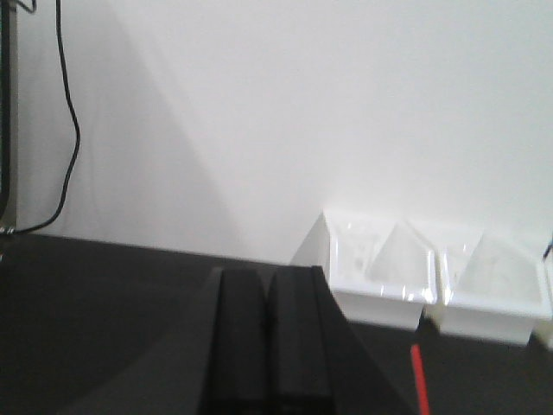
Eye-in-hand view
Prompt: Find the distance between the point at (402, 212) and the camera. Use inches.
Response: Around 32.9in

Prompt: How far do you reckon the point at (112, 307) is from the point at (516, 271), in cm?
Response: Around 61.2cm

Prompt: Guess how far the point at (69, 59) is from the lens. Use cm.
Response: Around 81.8cm

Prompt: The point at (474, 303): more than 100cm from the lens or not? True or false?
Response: False

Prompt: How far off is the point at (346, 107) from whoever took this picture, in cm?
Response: Around 80.9cm

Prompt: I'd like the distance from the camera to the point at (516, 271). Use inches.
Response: Around 26.7in

